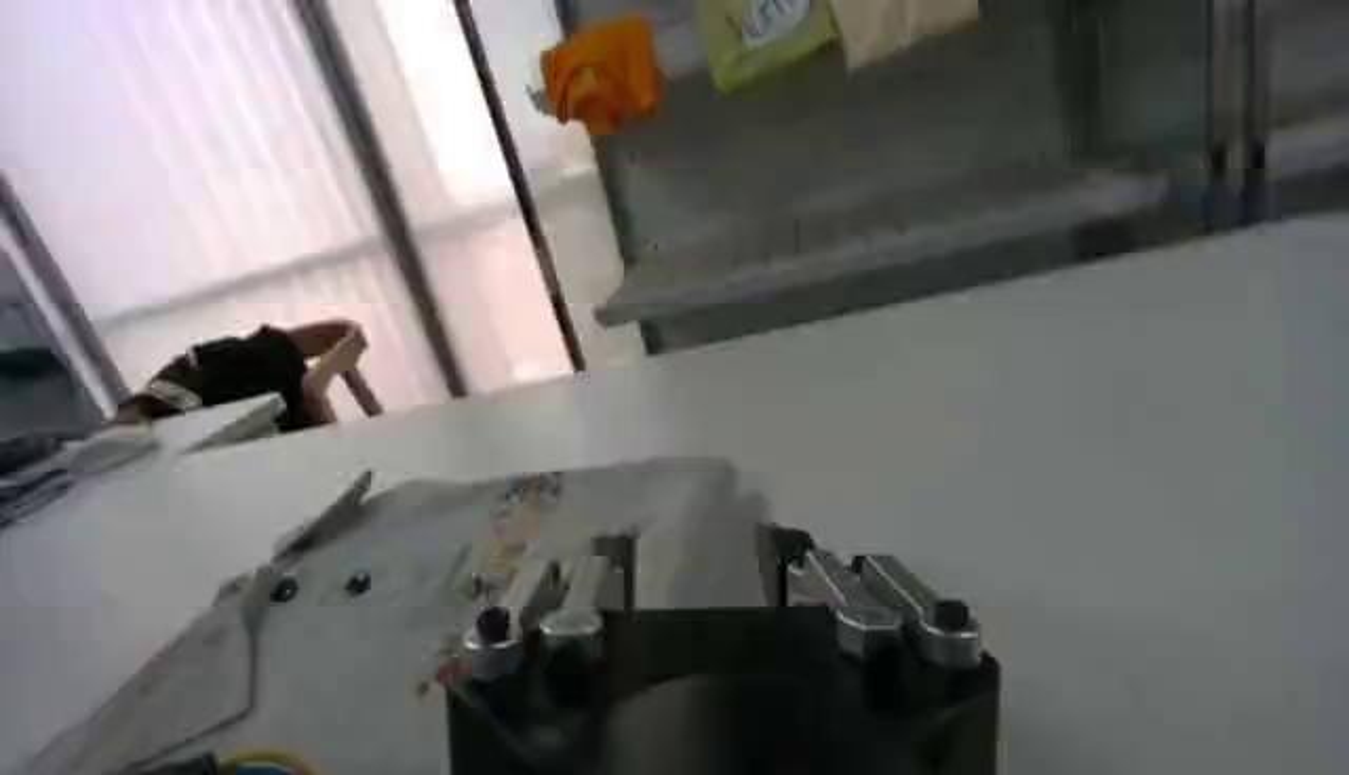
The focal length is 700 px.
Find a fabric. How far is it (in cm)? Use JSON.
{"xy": [761, 32], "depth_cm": 101.9}
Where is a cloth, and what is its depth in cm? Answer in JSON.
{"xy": [601, 68], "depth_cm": 106.8}
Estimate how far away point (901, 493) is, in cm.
34.2
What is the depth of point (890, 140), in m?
1.393
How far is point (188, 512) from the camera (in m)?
0.617
